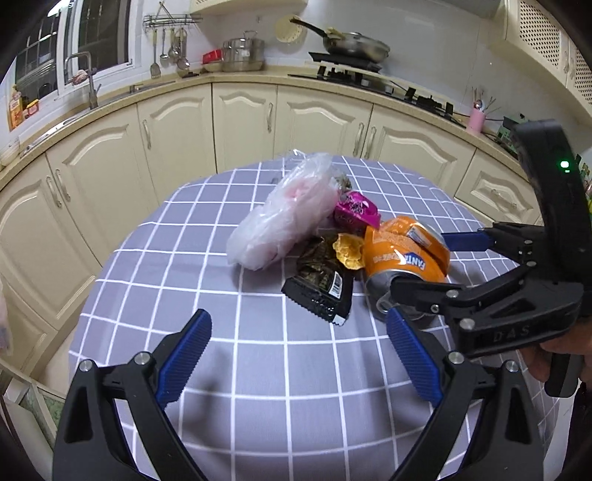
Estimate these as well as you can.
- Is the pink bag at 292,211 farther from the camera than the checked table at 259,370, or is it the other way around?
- the pink bag
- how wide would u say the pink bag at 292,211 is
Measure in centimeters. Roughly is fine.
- roughly 4 centimeters
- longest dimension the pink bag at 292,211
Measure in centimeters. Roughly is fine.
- roughly 10 centimeters
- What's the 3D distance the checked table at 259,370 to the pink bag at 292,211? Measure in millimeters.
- roughly 108 millimeters
